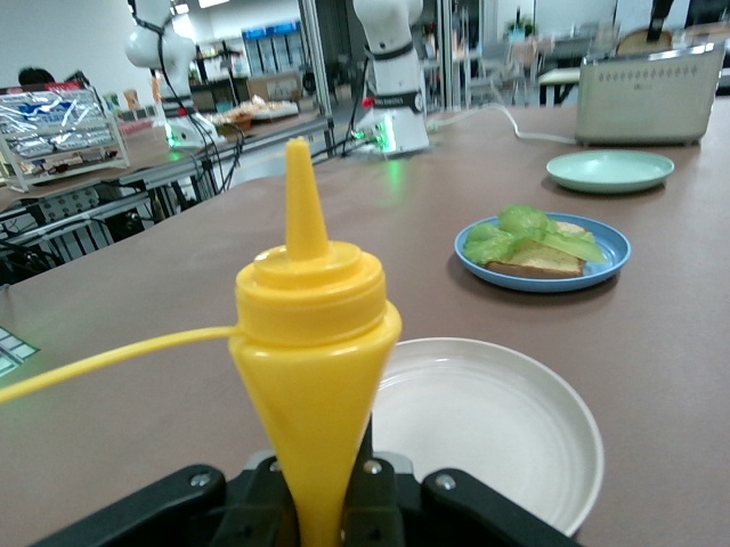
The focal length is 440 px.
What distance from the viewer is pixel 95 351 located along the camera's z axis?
47.6 centimetres

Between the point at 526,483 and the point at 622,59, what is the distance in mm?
933

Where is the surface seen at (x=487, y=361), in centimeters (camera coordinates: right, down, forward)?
(9.8, 7.1, 36.0)

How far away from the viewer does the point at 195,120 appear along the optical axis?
1.65 metres

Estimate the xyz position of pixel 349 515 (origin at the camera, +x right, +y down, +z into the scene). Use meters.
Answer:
(-0.004, 0.051, 0.092)

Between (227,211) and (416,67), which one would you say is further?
(416,67)

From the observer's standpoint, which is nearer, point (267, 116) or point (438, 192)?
point (438, 192)

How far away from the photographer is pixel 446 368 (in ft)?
1.21

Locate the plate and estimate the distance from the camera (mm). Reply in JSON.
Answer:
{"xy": [603, 244], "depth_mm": 533}

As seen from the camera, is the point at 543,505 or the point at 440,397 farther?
the point at 440,397

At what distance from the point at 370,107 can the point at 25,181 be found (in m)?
1.04

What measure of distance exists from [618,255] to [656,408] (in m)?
0.23

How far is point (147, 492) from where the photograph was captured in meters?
0.11

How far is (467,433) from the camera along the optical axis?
31.4 centimetres

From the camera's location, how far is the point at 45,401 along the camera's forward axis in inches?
16.15

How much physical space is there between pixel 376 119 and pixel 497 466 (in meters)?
0.97

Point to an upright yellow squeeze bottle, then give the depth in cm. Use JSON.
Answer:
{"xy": [314, 329], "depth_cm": 9.8}

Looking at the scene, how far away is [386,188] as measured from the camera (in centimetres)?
88.2

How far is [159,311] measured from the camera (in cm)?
54.0
